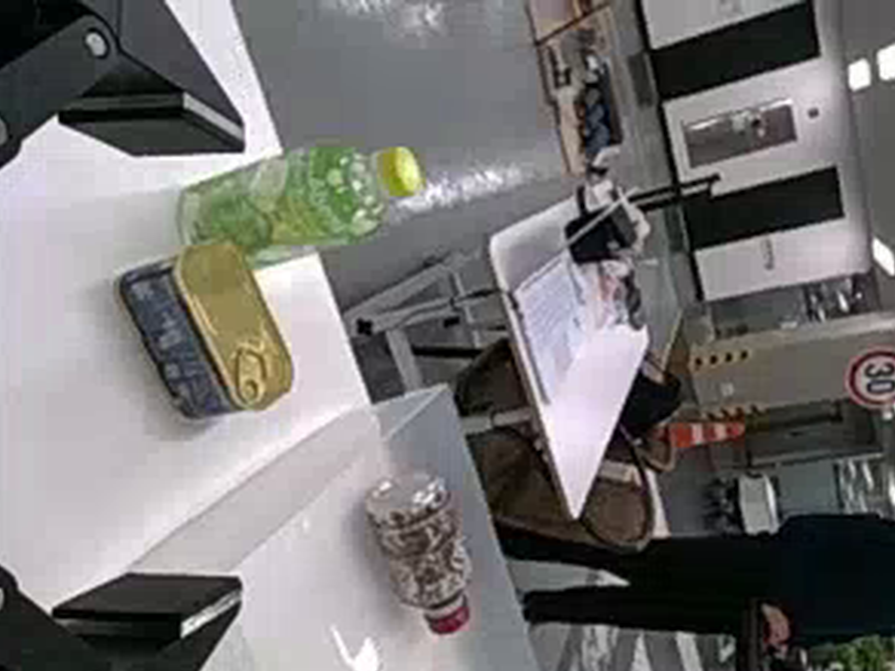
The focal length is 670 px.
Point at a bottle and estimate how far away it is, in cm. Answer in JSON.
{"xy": [301, 203], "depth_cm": 38.6}
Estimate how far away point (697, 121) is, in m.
7.368
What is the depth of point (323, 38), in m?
2.301
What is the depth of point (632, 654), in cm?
381.1
